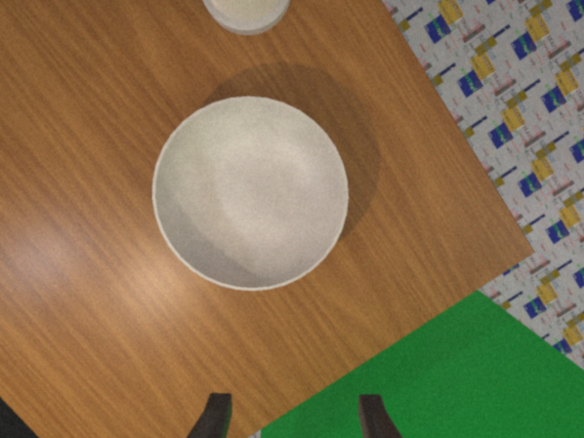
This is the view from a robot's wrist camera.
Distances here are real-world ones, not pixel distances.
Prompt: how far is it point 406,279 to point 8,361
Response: 18.7 inches

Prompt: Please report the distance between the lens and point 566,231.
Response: 42.7 inches

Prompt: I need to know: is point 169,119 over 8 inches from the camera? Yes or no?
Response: Yes

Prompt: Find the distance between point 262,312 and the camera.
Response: 18.0 inches

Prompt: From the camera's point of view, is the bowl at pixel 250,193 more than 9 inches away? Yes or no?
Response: Yes

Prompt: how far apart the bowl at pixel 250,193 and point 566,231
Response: 41.2 inches

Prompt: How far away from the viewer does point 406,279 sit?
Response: 17.7 inches

